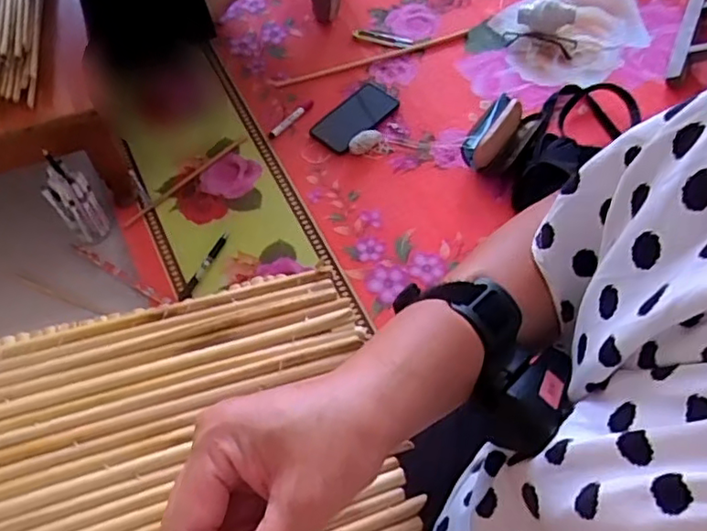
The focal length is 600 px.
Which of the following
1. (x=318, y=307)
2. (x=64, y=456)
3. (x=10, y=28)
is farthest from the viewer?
(x=10, y=28)

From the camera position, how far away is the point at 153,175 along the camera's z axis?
1162 mm

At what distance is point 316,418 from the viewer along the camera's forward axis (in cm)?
25.0

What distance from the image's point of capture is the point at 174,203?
3.133 ft

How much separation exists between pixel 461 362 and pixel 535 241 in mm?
97

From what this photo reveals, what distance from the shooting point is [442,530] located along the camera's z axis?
40.7cm

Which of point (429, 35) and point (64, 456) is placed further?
point (429, 35)

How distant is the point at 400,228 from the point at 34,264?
1.988 ft

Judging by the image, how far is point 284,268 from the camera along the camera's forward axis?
906mm

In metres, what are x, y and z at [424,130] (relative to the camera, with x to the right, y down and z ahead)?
(0.118, -0.229, 1.044)

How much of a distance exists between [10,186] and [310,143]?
48.0cm

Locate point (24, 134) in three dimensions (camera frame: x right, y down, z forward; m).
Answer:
(-0.423, -0.168, 0.743)

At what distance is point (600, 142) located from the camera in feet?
3.399

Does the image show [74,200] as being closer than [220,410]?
No

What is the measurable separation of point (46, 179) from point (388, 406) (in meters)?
0.787

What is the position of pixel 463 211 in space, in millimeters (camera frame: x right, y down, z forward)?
(171, -86, 974)

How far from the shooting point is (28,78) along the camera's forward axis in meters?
0.748

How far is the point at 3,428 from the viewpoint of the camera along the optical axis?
32.8 centimetres

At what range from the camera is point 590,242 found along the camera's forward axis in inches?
14.01

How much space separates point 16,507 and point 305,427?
0.620ft

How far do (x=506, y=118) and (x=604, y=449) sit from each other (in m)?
0.831

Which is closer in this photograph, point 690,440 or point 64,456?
point 690,440

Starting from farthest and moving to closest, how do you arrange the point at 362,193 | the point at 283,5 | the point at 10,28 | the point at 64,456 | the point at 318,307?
the point at 283,5 → the point at 362,193 → the point at 10,28 → the point at 318,307 → the point at 64,456
